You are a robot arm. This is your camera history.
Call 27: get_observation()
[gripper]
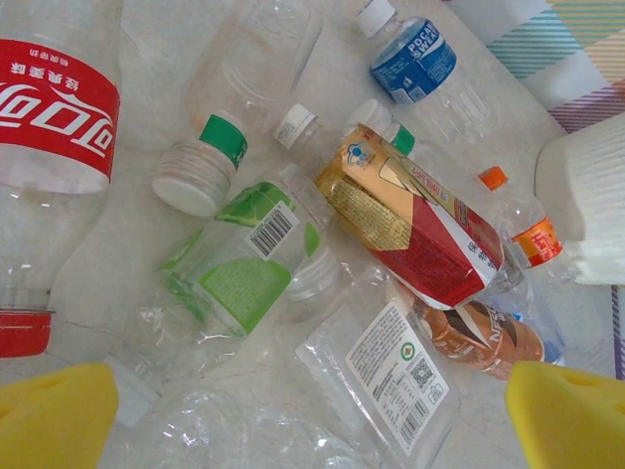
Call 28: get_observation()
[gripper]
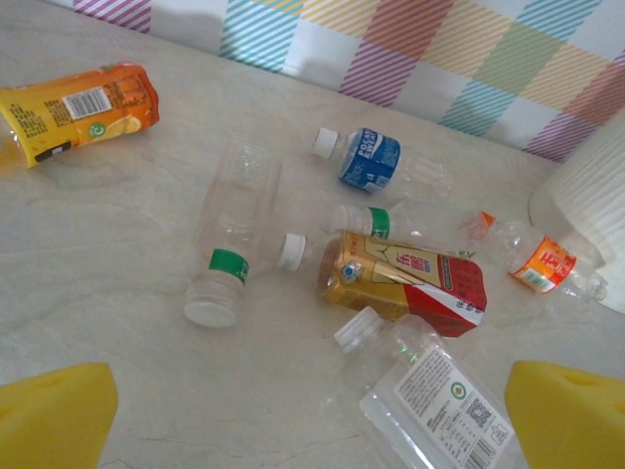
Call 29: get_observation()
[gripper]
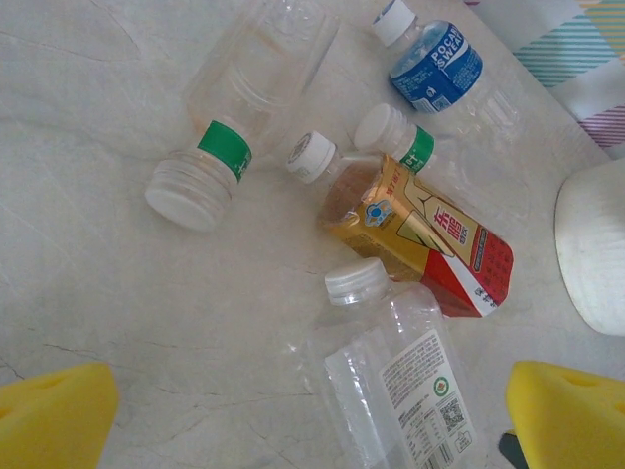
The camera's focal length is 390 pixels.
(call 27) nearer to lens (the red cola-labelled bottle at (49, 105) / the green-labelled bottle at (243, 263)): The red cola-labelled bottle.
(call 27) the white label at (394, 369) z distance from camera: 10.3 inches.
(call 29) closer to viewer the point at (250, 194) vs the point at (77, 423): The point at (77, 423).
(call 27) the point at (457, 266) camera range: 10.4 inches.
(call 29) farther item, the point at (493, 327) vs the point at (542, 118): The point at (542, 118).
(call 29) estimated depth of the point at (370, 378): 8.7 inches.
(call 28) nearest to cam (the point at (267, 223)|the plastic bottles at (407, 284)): The plastic bottles at (407, 284).
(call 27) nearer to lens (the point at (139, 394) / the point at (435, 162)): The point at (139, 394).
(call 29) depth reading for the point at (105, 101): 8.4 inches.
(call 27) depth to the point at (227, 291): 7.6 inches.
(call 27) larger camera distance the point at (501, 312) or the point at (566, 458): The point at (501, 312).
